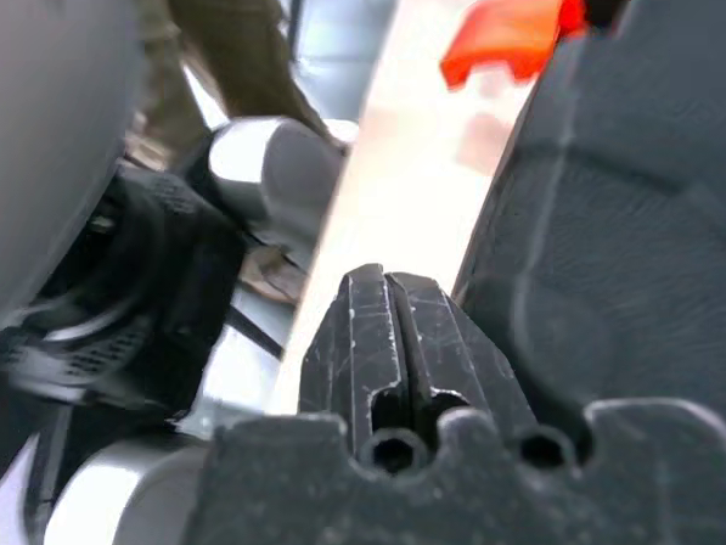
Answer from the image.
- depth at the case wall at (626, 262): 0.11 meters
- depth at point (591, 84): 0.12 meters
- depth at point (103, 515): 0.23 meters
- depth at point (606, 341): 0.09 meters
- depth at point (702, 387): 0.09 meters
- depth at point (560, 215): 0.11 meters
